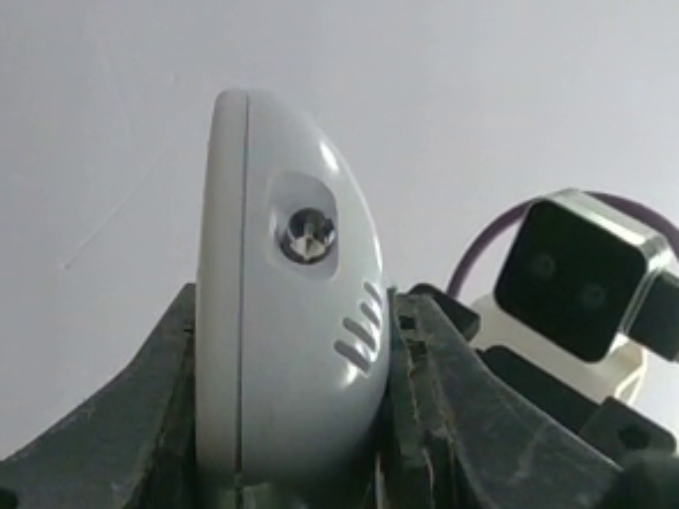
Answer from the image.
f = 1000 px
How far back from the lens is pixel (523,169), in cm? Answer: 87.4
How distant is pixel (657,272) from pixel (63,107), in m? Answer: 0.537
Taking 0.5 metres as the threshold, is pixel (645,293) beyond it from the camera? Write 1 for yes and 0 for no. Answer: 0
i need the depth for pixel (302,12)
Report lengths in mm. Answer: 778
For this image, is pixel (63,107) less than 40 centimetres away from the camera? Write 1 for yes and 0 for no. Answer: 0
